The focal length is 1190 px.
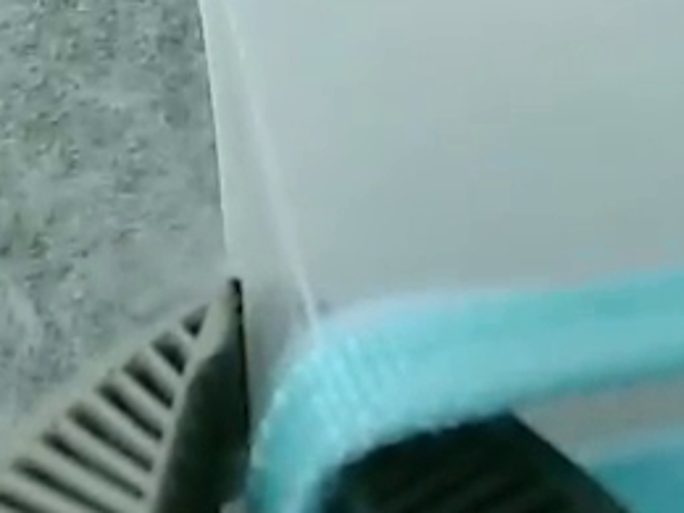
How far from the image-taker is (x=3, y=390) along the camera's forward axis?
211 mm

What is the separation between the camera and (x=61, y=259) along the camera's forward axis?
0.224m

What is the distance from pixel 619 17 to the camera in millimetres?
212

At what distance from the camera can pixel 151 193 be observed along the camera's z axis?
22.9 cm

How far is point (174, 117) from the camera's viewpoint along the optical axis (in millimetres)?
236

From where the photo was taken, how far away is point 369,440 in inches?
4.17

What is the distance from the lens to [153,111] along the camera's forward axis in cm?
23.8

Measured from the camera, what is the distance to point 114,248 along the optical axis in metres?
0.224
